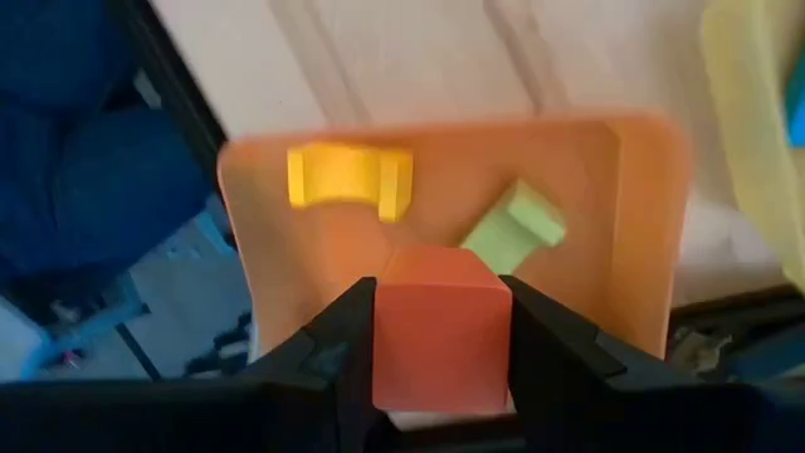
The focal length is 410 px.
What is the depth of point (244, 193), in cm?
19.7
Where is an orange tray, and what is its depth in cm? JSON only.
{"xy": [605, 162], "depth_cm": 19.8}
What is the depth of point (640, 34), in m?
0.174
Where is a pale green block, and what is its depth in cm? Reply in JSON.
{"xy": [521, 227], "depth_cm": 20.1}
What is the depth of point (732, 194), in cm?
18.8
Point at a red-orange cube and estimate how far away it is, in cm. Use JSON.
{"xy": [443, 300], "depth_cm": 8.7}
